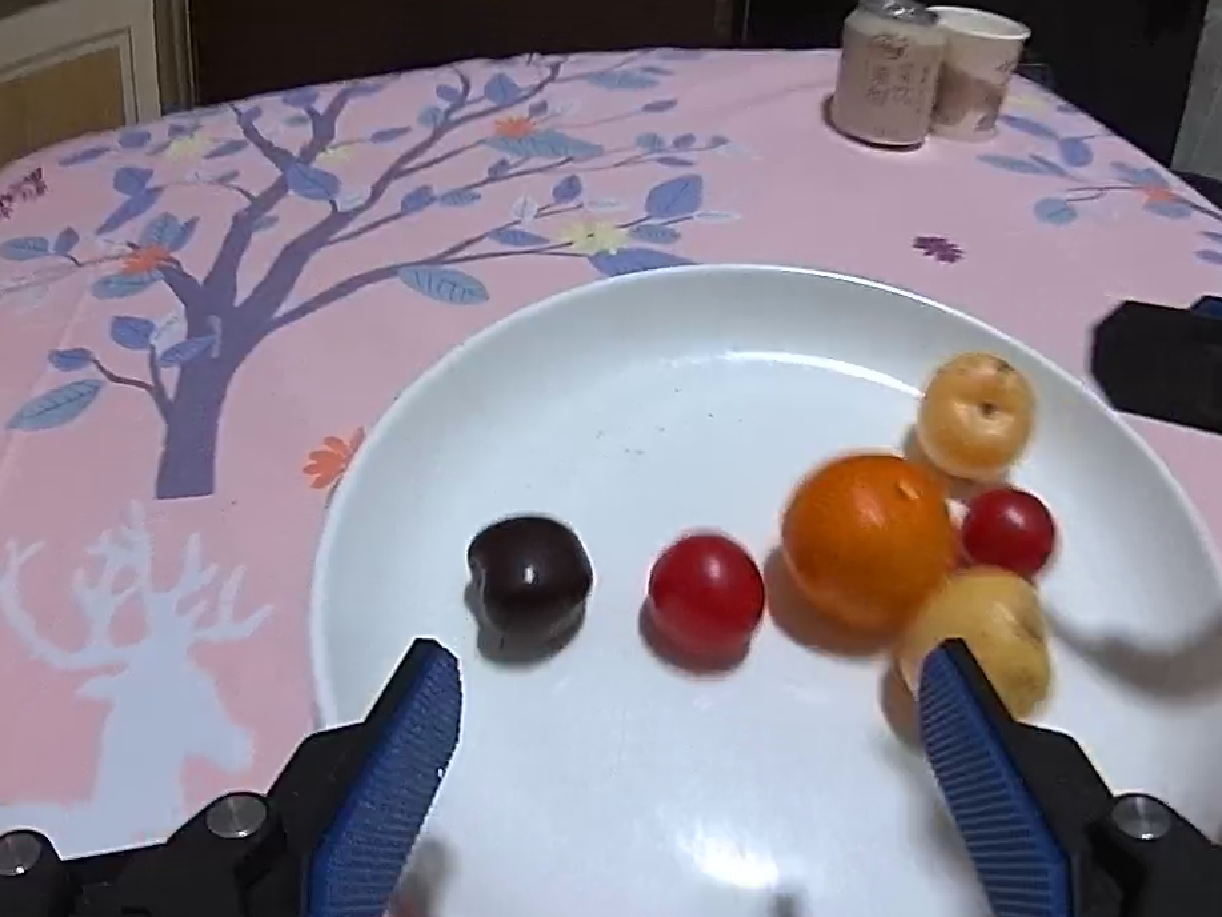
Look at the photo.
Query: distance camera the can
Result: 443 mm
Query: distance camera the wrinkled dark brown fruit
Result: 196 mm
Query: distance camera the pink deer-print cloth
Result: 203 mm
